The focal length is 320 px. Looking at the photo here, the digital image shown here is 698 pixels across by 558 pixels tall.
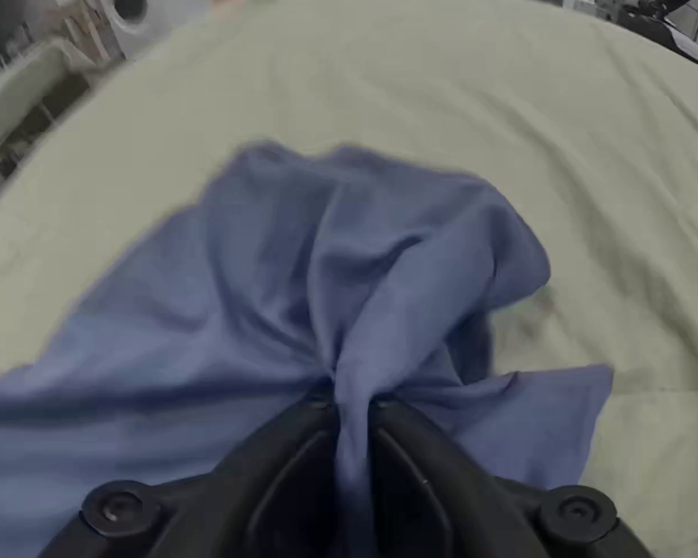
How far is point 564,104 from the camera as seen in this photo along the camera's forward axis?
0.211 meters

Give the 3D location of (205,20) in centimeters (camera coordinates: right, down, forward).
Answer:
(-27.4, -47.5, 42.6)

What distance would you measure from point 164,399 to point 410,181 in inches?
5.66

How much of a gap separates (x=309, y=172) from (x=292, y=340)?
0.078m

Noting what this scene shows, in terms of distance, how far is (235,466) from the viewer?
0.070 metres

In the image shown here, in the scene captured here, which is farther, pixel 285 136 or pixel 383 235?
pixel 285 136

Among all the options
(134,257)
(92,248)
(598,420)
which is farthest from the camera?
(92,248)

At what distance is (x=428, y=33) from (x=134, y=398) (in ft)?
1.383

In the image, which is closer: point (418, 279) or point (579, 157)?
point (418, 279)

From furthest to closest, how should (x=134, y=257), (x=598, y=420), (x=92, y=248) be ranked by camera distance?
(x=92, y=248) → (x=134, y=257) → (x=598, y=420)

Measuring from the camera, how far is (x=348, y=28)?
31.0cm

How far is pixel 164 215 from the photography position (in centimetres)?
18.0

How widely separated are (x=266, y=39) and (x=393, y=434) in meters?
0.427

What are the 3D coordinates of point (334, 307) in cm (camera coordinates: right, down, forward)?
(-0.5, 1.0, 11.5)

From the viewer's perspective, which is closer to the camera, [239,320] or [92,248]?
[239,320]

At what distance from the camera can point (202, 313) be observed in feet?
0.415

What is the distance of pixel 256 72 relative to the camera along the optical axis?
26.3cm

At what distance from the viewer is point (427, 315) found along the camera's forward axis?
10.4 cm

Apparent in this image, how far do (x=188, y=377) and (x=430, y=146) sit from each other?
0.605 ft

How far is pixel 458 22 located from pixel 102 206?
1.498 ft

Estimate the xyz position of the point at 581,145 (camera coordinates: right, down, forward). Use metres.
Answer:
(0.173, -0.094, 0.183)

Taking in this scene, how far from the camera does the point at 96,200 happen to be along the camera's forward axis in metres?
0.198

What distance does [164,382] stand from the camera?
0.373 feet
